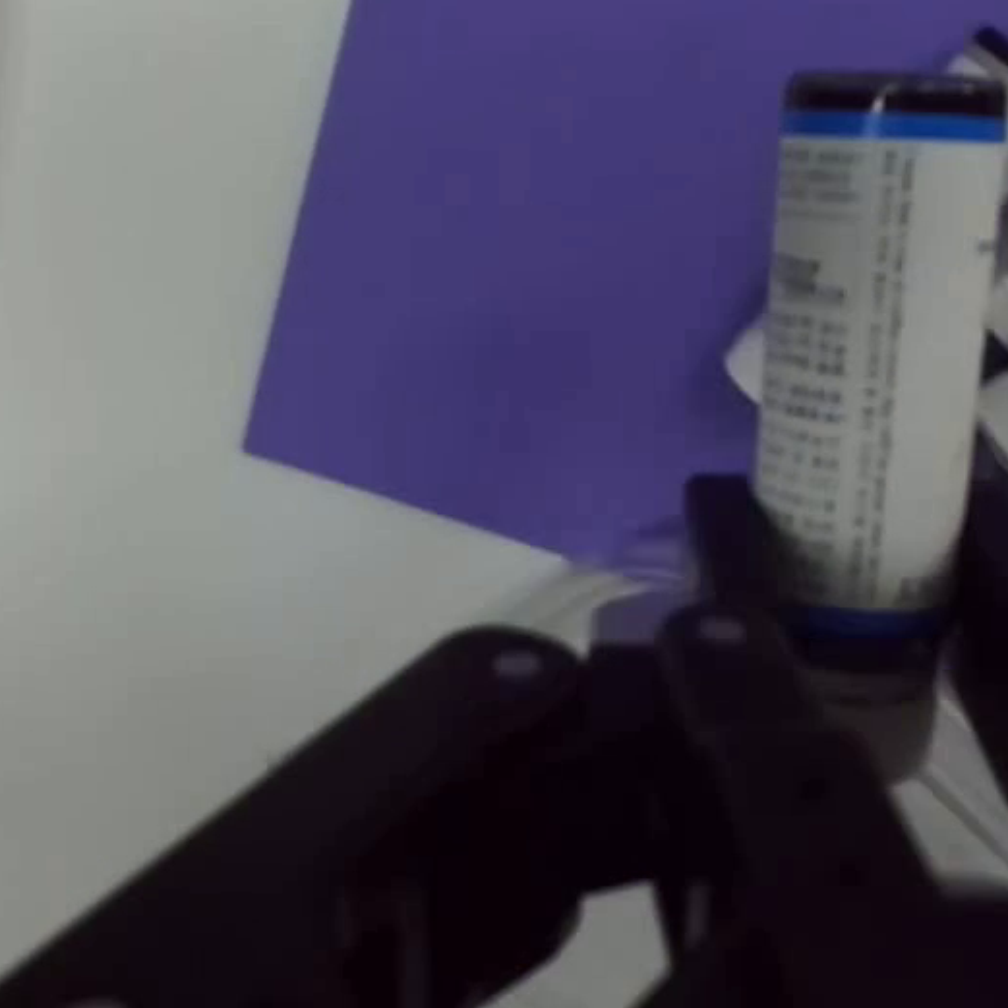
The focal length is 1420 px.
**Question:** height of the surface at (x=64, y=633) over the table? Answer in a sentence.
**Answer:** It's 0.000 meters up.

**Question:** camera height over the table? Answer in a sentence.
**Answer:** The camera is at 0.273 meters.

